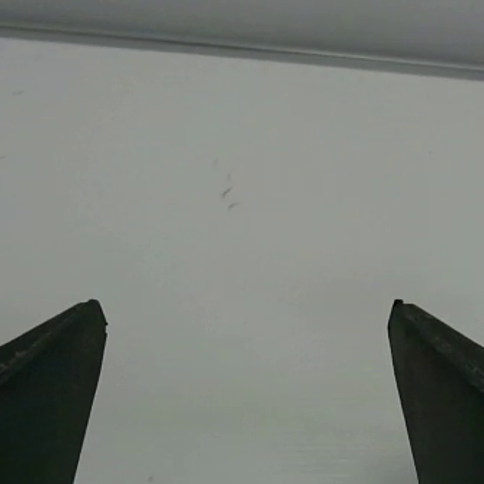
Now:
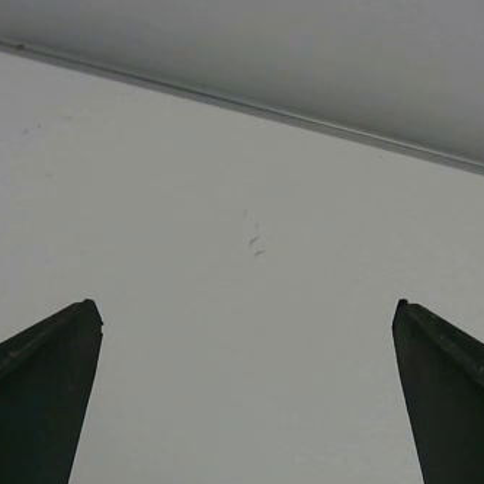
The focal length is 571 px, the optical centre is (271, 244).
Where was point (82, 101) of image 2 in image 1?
[33, 70]
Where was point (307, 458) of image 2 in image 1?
[298, 417]
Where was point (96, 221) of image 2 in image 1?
[57, 198]
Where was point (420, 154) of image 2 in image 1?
[408, 69]
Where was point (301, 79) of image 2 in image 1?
[266, 7]
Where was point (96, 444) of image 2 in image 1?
hidden
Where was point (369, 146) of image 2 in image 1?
[350, 69]
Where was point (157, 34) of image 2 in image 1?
out of view
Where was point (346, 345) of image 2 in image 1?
[335, 290]
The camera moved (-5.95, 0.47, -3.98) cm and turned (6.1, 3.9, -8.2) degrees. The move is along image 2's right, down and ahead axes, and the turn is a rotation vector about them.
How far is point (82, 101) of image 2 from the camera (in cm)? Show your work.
In image 1: (33, 70)
Lens distortion: small
Corrected for the turn = (33, 70) rotated by (-6.1, -3.9, 8.2) degrees = (17, 96)
Shift in x = 17 - 82 = -65 px
Pixels from centre = 17 - 271 = -254 px
Depth = (focal length * move right - pixels from centre * move ahead) / shift = (571 * (-5.95) - (-254) * (-3.98)) / (-65) = (-3397.45 - 1010.92) / (-65) = -4408.37 / (-65) = 67.8 cm
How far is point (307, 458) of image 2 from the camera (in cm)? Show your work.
In image 1: (298, 417)
Lens distortion: small
Corrected for the turn = (298, 417) rotated by (-6.1, -3.9, 8.2) degrees = (229, 485)
Shift in x = 229 - 307 = -78 px
Pixels from centre = 229 - 271 = -42 px
Depth = (focal length * move right - pixels from centre * move ahead) / shift = (571 * (-5.95) - (-42) * (-3.98)) / (-78) = (-3397.45 - 167.16) / (-78) = -3564.61 / (-78) = 45.7 cm
